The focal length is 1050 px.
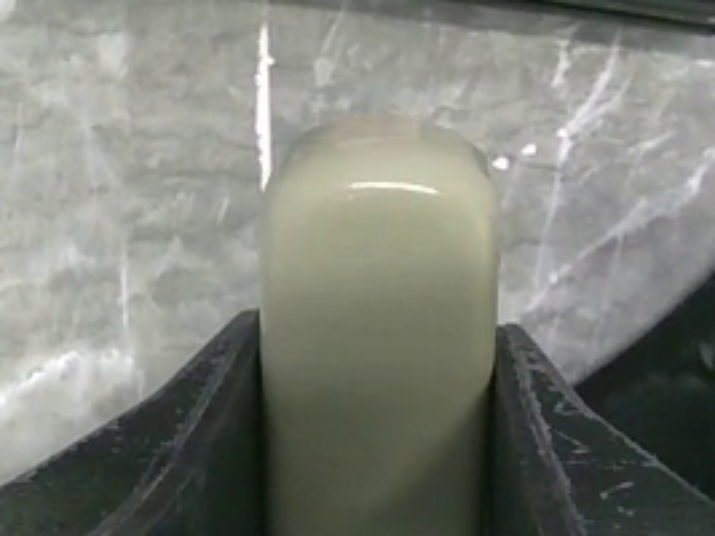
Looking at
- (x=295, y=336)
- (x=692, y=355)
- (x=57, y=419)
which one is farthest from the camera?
(x=57, y=419)

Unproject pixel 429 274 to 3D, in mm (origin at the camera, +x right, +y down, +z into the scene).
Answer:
(8, 1, 118)

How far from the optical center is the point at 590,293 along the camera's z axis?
0.301 meters

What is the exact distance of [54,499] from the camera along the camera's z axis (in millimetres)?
86

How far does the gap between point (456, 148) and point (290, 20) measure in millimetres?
164

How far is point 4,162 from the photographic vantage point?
241 millimetres

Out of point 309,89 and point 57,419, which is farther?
point 309,89

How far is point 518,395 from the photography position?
0.372ft

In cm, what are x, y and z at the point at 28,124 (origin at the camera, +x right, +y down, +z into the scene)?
(-7.5, -3.3, 24.4)

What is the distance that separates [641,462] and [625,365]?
0.267 feet

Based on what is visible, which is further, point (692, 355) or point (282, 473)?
point (692, 355)

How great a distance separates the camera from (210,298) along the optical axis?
257 mm

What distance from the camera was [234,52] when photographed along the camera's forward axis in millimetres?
265

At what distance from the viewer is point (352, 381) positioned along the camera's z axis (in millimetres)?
123

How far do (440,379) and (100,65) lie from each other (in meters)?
0.160

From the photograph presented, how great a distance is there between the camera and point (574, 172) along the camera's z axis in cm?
30.3

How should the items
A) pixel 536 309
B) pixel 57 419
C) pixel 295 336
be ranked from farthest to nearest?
pixel 536 309, pixel 57 419, pixel 295 336

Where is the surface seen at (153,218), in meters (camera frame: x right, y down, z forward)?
(-0.048, -0.012, 0.253)

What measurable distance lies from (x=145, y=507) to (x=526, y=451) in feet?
0.115

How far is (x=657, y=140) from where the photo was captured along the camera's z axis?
317 mm

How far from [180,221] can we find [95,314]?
0.098 ft

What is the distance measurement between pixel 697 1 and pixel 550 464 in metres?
0.226
